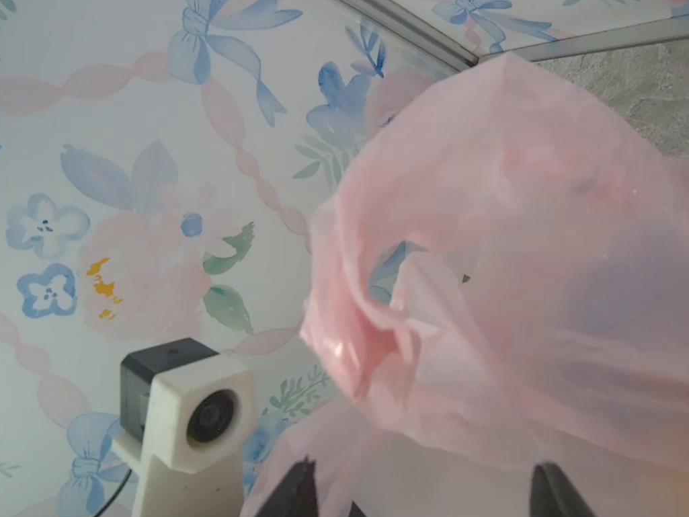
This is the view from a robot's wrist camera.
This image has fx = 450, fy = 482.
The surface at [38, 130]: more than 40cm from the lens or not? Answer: yes
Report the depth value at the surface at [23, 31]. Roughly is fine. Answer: 55cm
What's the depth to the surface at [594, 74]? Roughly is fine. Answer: 47cm
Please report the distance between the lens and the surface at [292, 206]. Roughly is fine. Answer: 70cm
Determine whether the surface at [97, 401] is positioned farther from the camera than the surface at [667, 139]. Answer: yes
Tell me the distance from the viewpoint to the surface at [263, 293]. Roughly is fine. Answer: 71cm
